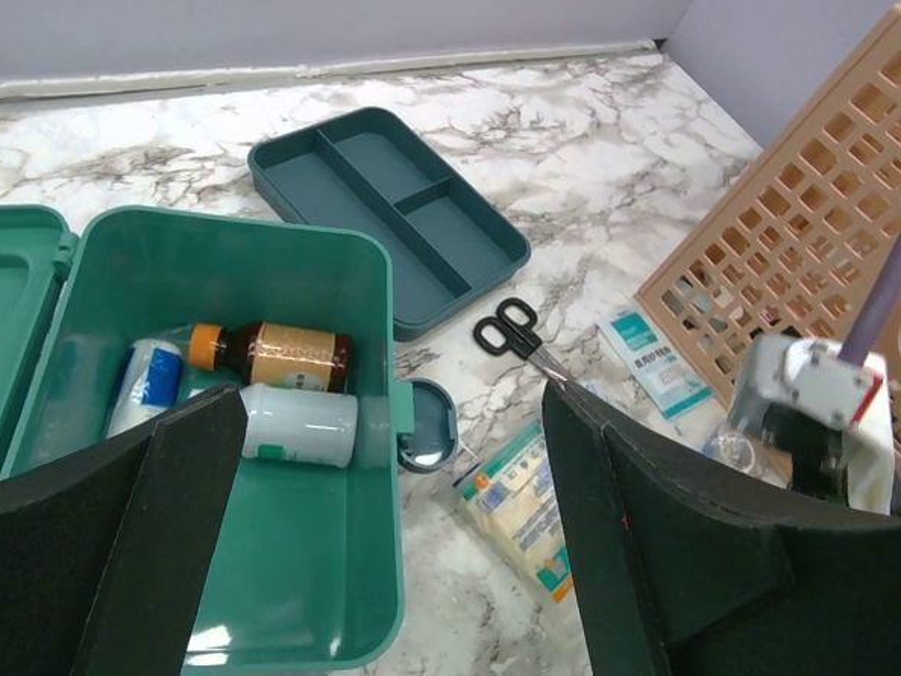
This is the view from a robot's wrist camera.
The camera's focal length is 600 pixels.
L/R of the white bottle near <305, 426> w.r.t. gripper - Left
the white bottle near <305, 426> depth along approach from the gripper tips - 95 millimetres
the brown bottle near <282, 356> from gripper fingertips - 235 millimetres
